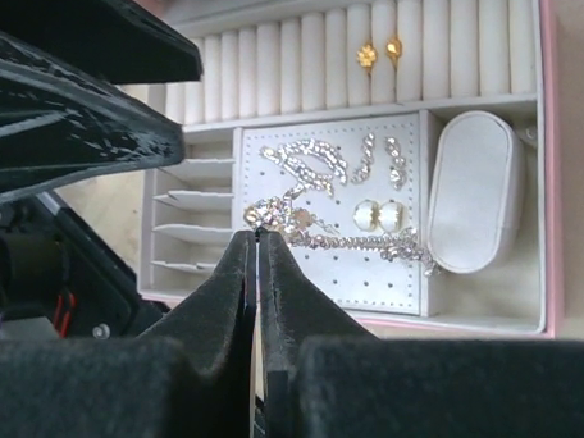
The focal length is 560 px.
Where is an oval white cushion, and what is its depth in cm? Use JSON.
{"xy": [478, 185], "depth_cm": 24.2}
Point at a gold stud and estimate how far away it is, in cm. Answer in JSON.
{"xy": [364, 56], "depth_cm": 29.1}
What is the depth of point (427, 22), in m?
0.279
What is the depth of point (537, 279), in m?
0.230
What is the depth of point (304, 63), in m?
0.312
